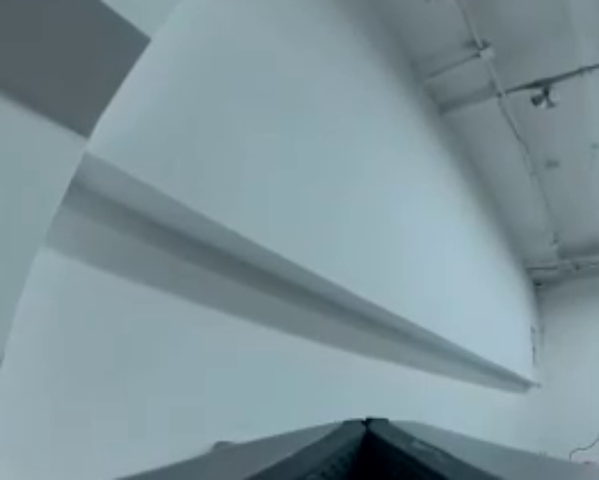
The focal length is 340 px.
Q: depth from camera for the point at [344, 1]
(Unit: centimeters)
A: 144.4 centimeters
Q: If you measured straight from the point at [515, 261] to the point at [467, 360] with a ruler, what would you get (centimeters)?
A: 198.8 centimeters
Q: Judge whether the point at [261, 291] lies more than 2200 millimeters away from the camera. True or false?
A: False
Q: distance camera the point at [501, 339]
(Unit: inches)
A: 95.8 inches
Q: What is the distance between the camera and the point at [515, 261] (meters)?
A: 3.449 meters
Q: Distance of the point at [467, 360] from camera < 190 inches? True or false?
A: True
